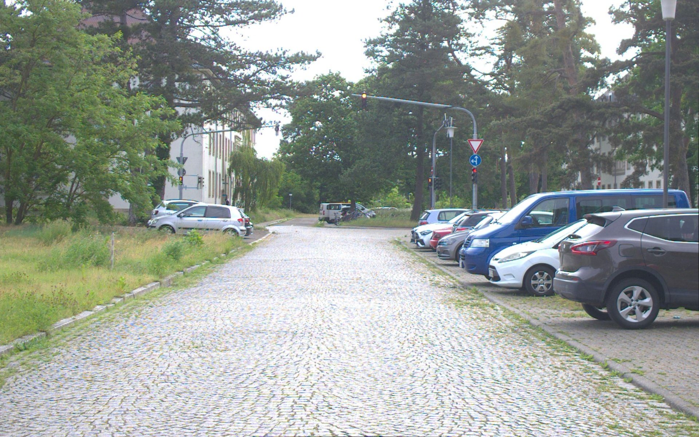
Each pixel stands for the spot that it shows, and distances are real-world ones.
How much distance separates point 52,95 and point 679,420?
3905 centimetres

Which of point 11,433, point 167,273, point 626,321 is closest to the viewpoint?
point 11,433

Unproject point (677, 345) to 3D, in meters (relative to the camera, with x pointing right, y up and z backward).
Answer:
(3.86, -1.52, -14.58)

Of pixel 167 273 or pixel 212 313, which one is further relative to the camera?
pixel 167 273

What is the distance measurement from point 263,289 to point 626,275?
26.0 feet

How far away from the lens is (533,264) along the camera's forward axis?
74.6 ft

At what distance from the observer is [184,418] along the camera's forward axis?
8.85 m

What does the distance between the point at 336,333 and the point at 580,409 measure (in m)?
5.39

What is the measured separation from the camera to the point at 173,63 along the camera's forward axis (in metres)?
65.3

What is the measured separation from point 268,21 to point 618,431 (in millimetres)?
63484

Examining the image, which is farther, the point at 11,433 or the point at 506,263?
the point at 506,263

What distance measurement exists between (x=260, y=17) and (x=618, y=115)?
26.3 metres

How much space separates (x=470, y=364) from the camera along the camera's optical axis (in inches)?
480

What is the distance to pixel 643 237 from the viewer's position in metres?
16.4

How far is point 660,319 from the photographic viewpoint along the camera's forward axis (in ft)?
53.5

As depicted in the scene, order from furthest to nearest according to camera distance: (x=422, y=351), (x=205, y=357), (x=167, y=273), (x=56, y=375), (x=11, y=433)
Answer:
(x=167, y=273), (x=422, y=351), (x=205, y=357), (x=56, y=375), (x=11, y=433)

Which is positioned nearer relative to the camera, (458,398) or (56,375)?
(458,398)

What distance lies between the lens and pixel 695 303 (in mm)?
16298

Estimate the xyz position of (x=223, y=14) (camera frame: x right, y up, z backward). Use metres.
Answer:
(-6.55, 10.48, -65.96)

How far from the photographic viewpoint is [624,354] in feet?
44.9

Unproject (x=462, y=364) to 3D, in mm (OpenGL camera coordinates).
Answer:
(1127, -1464, -12228)

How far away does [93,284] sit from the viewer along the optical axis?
19435mm

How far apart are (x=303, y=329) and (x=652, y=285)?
4.69 meters
